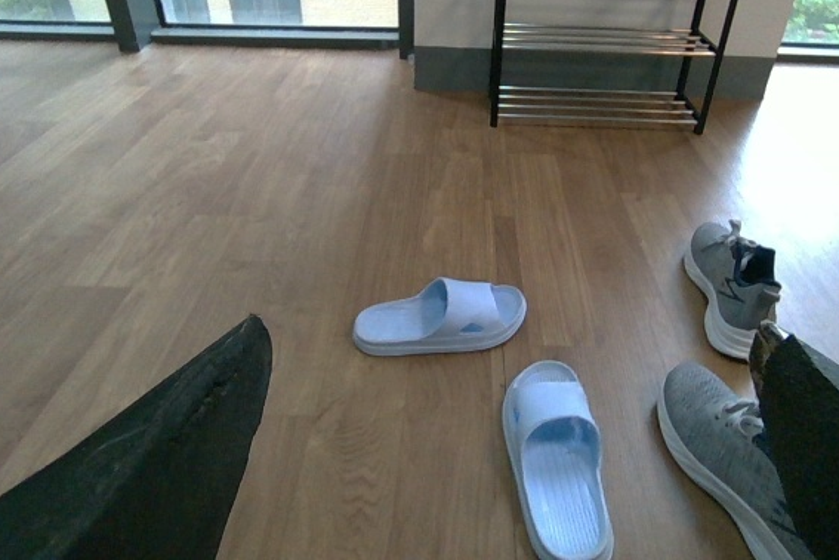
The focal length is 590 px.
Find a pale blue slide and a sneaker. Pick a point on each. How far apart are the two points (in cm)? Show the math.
Pale blue slide: pixel (552, 437), depth ≈ 63.0 cm
Sneaker: pixel (694, 422), depth ≈ 63.1 cm
Gap across the image ≈ 15.4 cm
Depth gap = 63.1 − 63.0 = 0.1 cm
Distance = √(gap across the image² + depth gap²) = √(15.4² + 0.1²) = 15.4 cm
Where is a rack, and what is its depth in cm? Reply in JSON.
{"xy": [517, 104], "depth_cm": 145.6}
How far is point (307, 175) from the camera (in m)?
1.156
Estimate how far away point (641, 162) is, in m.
1.218
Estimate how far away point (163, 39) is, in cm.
184.7
